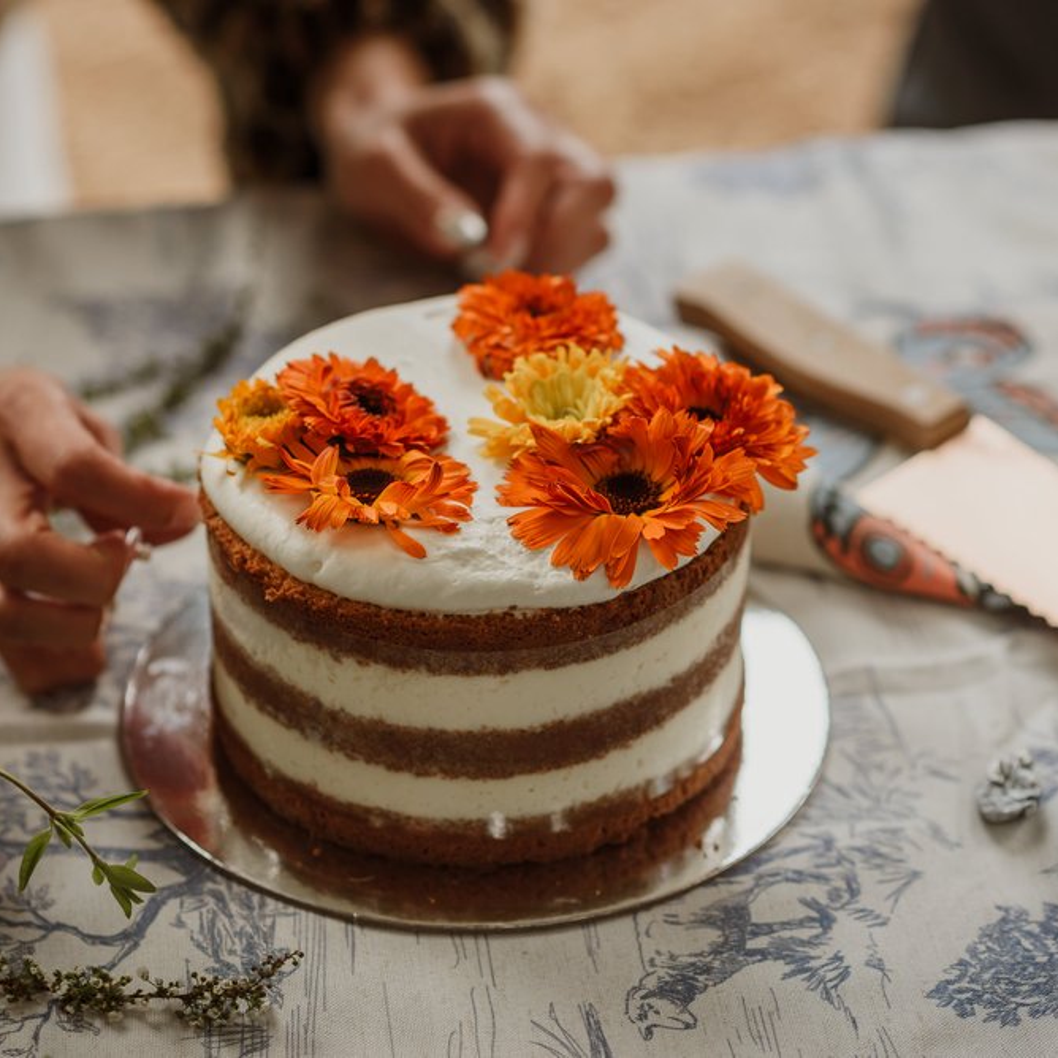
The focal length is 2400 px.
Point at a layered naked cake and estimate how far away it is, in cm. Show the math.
Pixel: (482, 583)
Endpoints: (216, 669), (795, 474)
Span in pixels = sqrt((795 - 216)**2 + (669 - 474)**2) = 611 px
Actual span ~ 17.1 cm
Distance from the camera = focal length * actual span / span in pixels = 2400 * 17.1 / 611 = 67.2 cm
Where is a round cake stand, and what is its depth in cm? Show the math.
Pixel: (472, 894)
Endpoints: (149, 799), (805, 799)
Span in pixels = 805 - 149 = 656 px
Actual span ~ 19.5 cm
Distance from the camera = focal length * actual span / span in pixels = 2400 * 19.5 / 656 = 71.3 cm
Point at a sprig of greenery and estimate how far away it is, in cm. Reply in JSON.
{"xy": [34, 979], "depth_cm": 65.6}
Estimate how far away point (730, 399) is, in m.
0.681
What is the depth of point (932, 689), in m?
0.767
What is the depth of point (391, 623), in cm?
64.6
